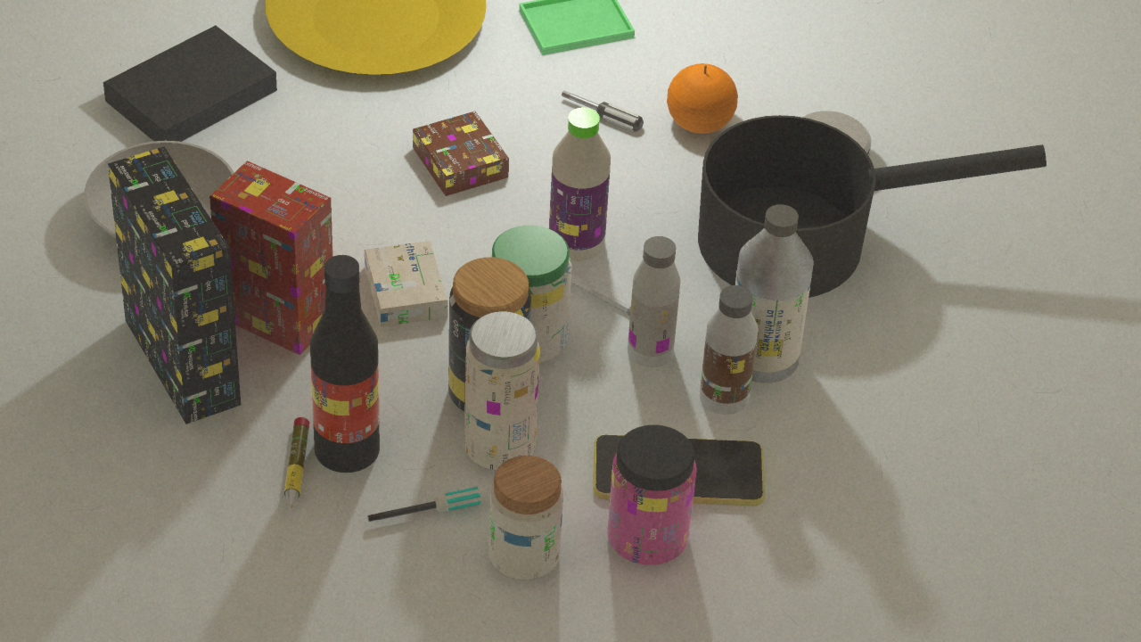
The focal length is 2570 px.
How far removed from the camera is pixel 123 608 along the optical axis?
2.222 metres

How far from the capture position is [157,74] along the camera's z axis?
8.820 ft

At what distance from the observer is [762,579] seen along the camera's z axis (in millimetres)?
2275

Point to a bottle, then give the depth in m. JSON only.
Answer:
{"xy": [344, 374], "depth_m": 2.252}

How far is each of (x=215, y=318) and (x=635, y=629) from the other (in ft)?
1.533

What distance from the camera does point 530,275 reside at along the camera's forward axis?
236.7 cm

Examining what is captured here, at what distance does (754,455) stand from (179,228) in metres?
0.563

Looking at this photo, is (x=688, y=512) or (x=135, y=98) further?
(x=135, y=98)

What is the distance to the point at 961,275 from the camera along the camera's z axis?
2.562 meters

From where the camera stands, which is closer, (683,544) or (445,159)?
(683,544)

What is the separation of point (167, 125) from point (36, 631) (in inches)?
25.07

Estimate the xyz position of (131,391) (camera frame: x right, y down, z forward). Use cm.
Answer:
(-41.0, 6.6, 240.3)

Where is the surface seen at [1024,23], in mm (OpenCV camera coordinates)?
(504, -330, 2855)

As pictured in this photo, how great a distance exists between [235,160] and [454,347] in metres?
0.418

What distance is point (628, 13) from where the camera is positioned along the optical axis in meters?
2.838

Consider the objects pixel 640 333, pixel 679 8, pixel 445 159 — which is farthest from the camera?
pixel 679 8

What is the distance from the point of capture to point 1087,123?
273.8 centimetres

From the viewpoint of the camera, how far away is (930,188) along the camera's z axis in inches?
104.45
